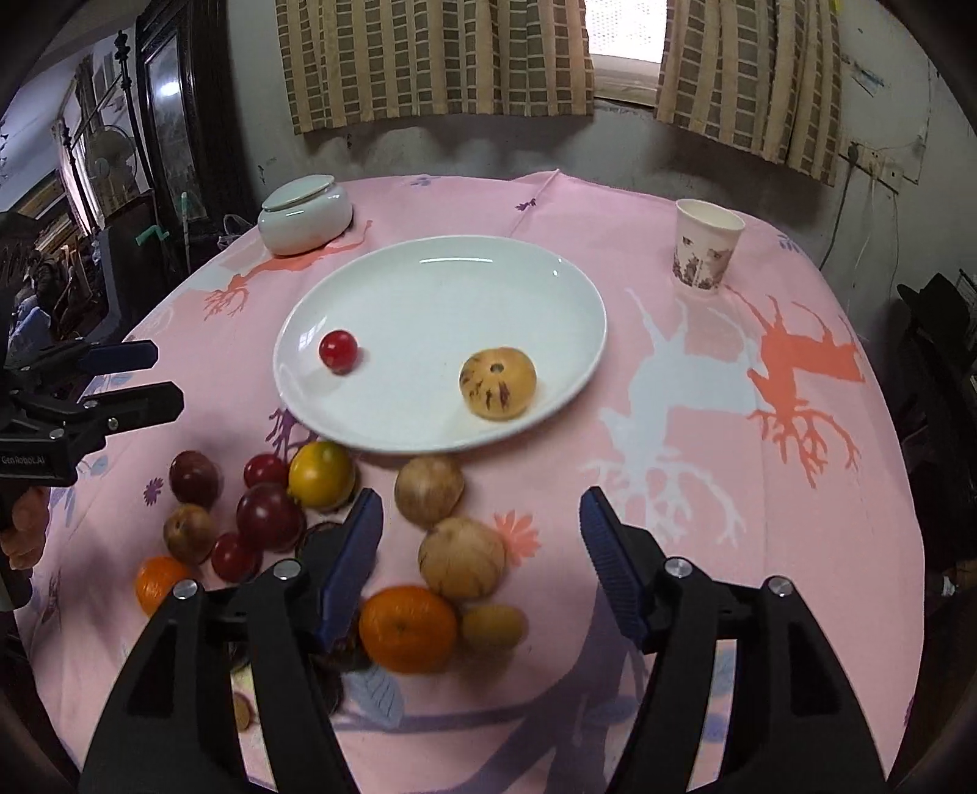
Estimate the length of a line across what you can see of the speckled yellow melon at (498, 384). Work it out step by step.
True size ≈ 4.6 cm
Edge pixels: (459, 384), (537, 384)
Apparent size = 537 - 459 = 78 px
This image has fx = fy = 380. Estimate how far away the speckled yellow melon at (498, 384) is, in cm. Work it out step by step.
Depth = focal length × true size / apparent size = 380 × 4.6 / 78 = 22.4 cm
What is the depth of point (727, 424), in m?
0.219
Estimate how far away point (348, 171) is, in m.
1.041
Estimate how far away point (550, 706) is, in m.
0.131
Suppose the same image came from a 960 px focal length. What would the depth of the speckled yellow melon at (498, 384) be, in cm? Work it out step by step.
Depth = focal length × true size / apparent size = 960 × 4.6 / 78 = 56.6 cm
